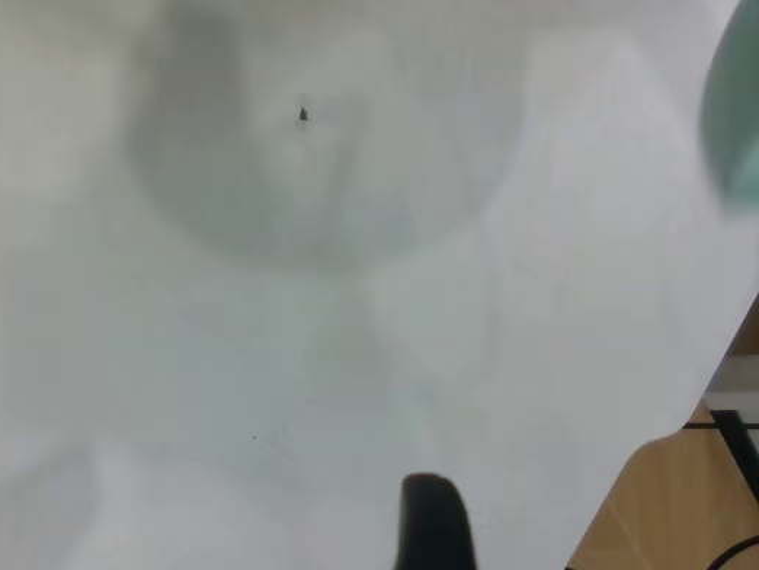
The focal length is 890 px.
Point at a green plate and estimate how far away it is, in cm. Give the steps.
Location: (736, 108)
Edge pixels: (729, 21), (729, 204)
Span in pixels = 204 - 21 = 183 px
Physical span ~ 11.2 cm
Depth = focal length * physical span / span in pixels = 890 * 11.2 / 183 = 54.5 cm
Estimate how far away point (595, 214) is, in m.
0.45
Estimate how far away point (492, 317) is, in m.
0.40
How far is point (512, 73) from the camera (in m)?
0.41
